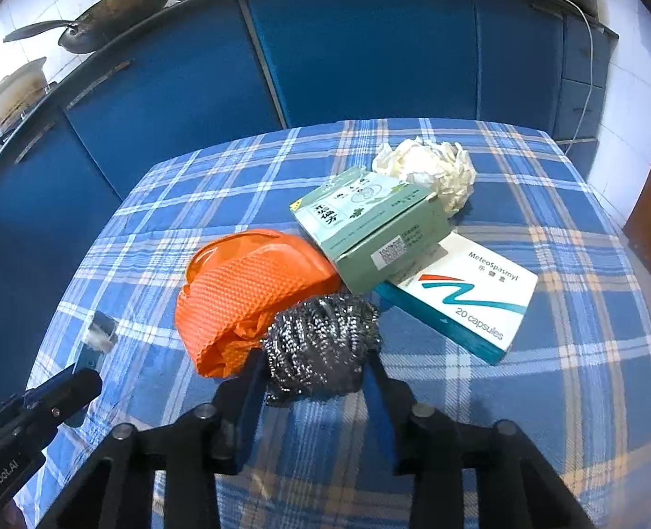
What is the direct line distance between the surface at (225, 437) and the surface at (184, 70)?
53.1 centimetres

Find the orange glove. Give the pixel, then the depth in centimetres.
(247, 291), 14.1 centimetres

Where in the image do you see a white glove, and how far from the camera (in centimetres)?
I can't find the white glove in this picture.

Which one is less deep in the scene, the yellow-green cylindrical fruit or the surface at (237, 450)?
I'd need a view that shows the yellow-green cylindrical fruit, and this one doesn't.

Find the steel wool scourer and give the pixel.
(321, 344)

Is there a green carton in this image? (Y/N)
Y

